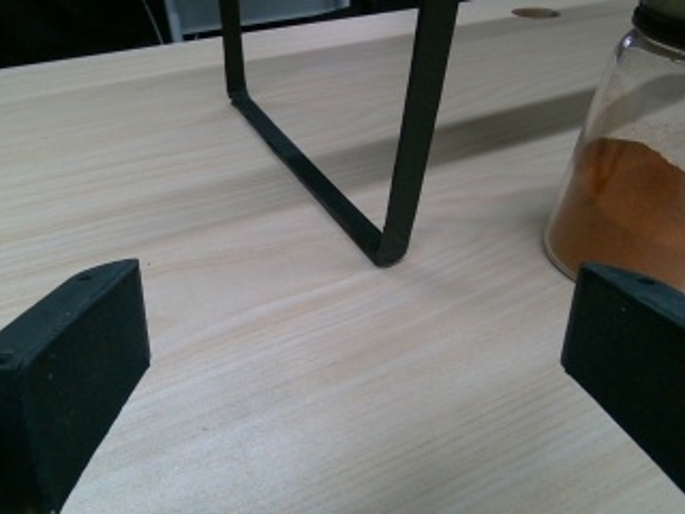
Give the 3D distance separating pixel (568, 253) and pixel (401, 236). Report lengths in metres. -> 0.084m
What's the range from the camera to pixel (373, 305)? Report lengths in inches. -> 8.8in
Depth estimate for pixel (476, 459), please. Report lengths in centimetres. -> 16.8cm
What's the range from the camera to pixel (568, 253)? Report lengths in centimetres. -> 23.8cm
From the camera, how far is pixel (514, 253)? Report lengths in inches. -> 10.1in
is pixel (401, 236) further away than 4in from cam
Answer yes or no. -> Yes
